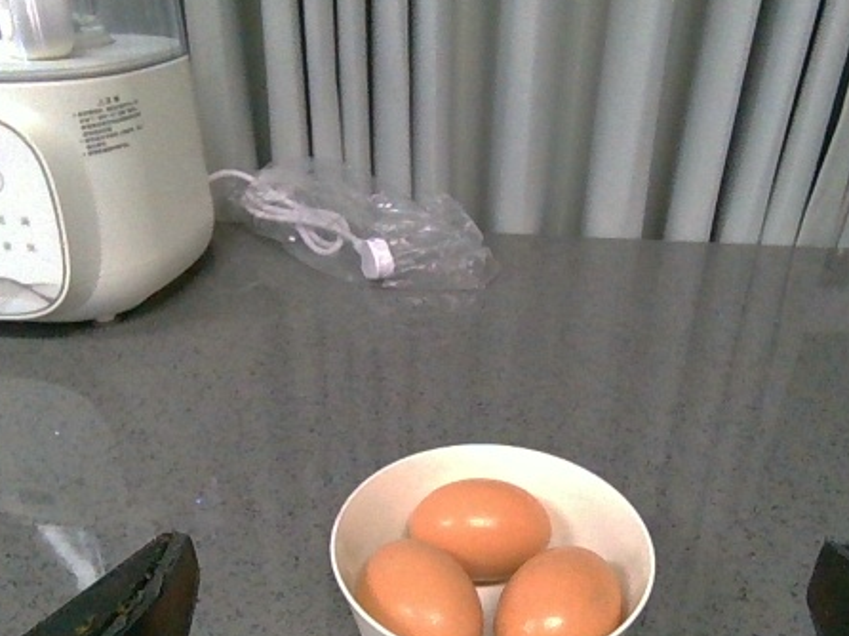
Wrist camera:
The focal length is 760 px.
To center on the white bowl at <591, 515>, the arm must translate right.
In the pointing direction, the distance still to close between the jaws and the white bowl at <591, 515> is 0.169m.
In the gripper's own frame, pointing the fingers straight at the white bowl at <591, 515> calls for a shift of 0.058m to the right and 0.130m down.
